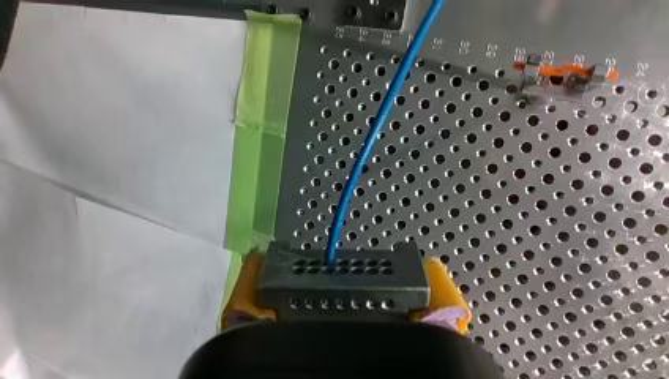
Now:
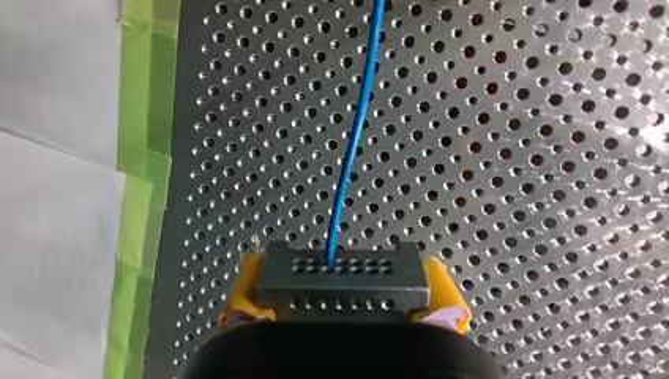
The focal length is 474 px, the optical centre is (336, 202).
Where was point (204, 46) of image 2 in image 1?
[309, 144]
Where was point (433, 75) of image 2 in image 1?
[519, 172]
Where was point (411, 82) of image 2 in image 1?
[499, 178]
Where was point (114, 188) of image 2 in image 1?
[220, 262]
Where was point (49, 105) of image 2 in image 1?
[165, 189]
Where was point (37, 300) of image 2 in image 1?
[137, 361]
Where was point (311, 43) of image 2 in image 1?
[406, 143]
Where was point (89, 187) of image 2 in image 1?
[196, 261]
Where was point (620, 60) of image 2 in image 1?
out of view
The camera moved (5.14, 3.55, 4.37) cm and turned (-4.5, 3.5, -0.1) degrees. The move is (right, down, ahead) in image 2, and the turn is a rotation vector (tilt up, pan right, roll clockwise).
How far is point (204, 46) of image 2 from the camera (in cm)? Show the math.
In image 1: (309, 144)
Lens distortion: small
With the camera's turn undone = (309, 144) rotated by (4.5, -3.5, 0.1) degrees = (279, 105)
Parallax in x = 279 − 204 = 75 px
Pixels from centre = 279 − 336 = -57 px
Depth = (focal length × move right − pixels from centre × move ahead) ÷ parallax = (474 × 5.14 − (-57) × 4.37) ÷ 75 = (2436.36 − (-249.09)) ÷ 75 = 2685.45 ÷ 75 = 35.8 cm
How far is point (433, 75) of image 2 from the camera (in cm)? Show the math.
In image 1: (519, 172)
Lens distortion: small
With the camera's turn undone = (519, 172) rotated by (4.5, -3.5, 0.1) degrees = (488, 136)
Parallax in y = 136 − 75 = 61 px
Pixels from centre = 136 − 202 = -66 px
Depth = (focal length × move down − pixels from centre × move ahead) ÷ parallax = (474 × 3.55 − (-66) × 4.37) ÷ 61 = (1682.7 − (-288.42)) ÷ 61 = 1971.12 ÷ 61 = 32.3 cm
